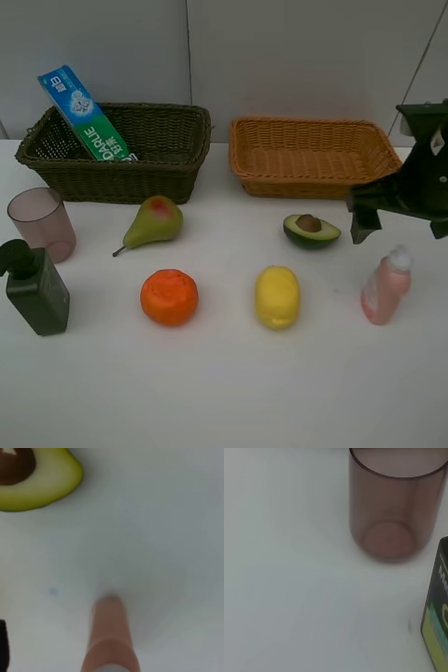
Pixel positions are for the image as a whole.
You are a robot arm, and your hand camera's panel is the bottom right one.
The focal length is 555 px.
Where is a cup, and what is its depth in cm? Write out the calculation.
Pixel: (401, 485)
Edge pixels: (349, 472), (441, 498)
Size in the image = √((441 - 349)² + (498 - 472)²) = 96 px
Actual size ≈ 6.2 cm
Depth = focal length × actual size / size in the image = 555 × 6.2 / 96 = 35.8 cm
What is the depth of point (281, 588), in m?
0.40
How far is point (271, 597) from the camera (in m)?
0.40
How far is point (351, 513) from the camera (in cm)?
40.0
